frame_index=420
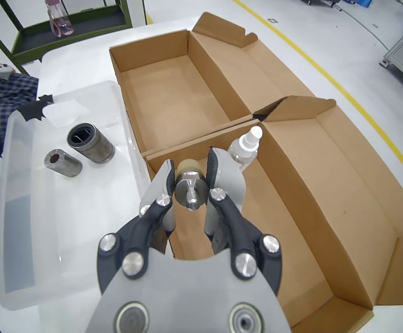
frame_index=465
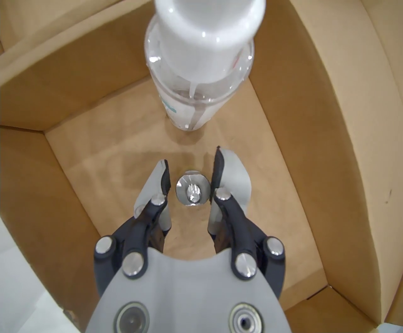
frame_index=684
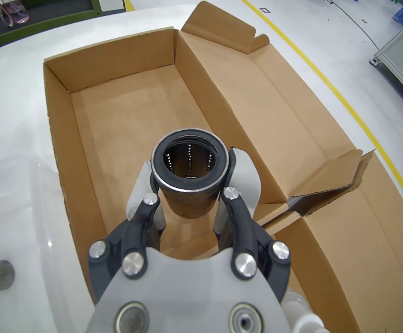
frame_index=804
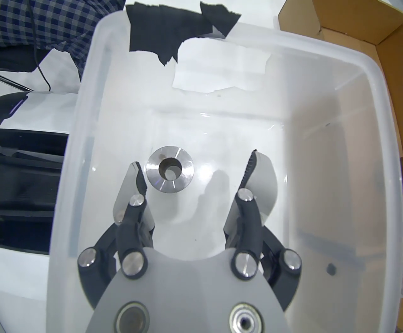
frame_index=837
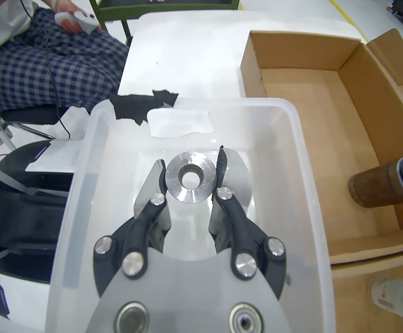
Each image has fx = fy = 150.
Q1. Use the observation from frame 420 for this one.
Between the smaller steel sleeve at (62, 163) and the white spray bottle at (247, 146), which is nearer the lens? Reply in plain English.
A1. The white spray bottle, by the look of it.

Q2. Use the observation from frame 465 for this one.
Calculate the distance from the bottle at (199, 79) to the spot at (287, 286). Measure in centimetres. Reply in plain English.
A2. Just about 24.3 centimeters.

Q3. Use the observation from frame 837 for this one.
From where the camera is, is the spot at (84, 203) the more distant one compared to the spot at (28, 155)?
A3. No

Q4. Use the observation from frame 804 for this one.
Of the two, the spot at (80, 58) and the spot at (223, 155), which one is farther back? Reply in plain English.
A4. the spot at (80, 58)

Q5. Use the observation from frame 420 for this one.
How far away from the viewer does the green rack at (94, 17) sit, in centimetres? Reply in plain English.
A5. Around 86.1 centimeters.

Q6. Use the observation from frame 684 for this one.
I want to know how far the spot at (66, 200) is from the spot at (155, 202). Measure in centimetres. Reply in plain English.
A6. Around 12.4 centimeters.

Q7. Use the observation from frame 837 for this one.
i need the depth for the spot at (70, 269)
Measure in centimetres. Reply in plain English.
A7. Depth: 10.6 centimeters.

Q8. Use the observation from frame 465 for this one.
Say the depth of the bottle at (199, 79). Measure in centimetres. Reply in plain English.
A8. Estimated at 4.8 centimeters.

